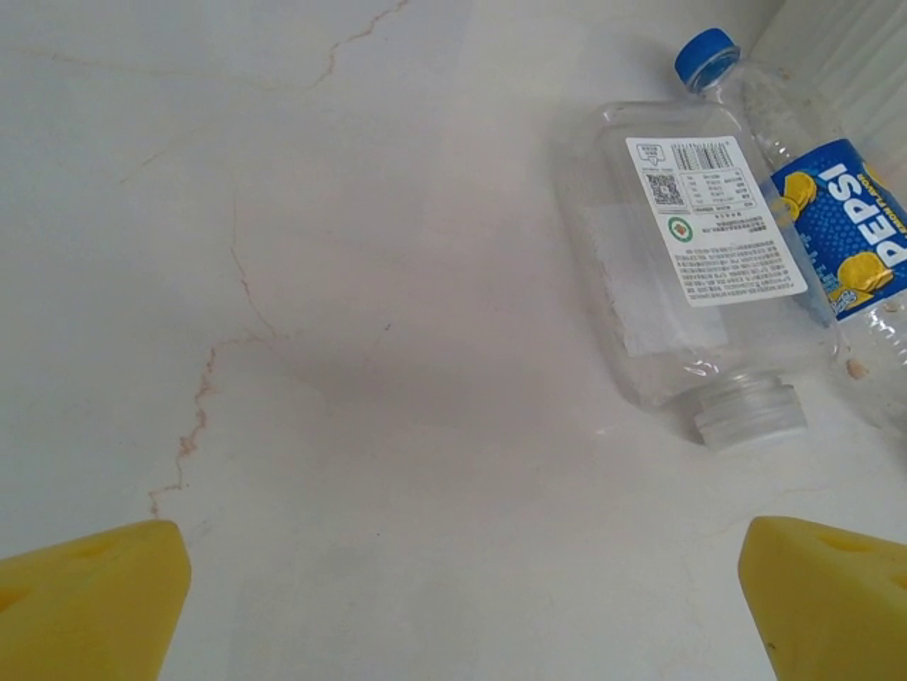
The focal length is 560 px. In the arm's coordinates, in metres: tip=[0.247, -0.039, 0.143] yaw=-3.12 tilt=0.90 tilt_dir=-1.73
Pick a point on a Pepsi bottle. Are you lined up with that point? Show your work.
Pepsi bottle: at (836, 226)
Where the gripper would land if lowered straight down: (388, 574)
Error right in the picture ≈ 0.196 m
Error up in the picture ≈ 0.147 m
Picture right, in the arm's axes = (cos(yaw), sin(yaw)) = (cos(-3.12), sin(-3.12)) = (-1.000, -0.022)
Picture up, in the arm's axes = (-sin(yaw), cos(yaw)) = (0.022, -1.000)
Move = error right × picture right + error up × picture up = 0.196 × (-1.000, -0.022) + 0.147 × (0.022, -1.000) = (-0.193, -0.151) m
New position = tip + move = (0.247, -0.039) + (-0.193, -0.151) = (0.054, -0.190) m
Distance to move = √((-0.193)² + (-0.151)²) = 0.245 m
Lined up (within 0.02 m)? 0.245 ≥ 0.02, so no
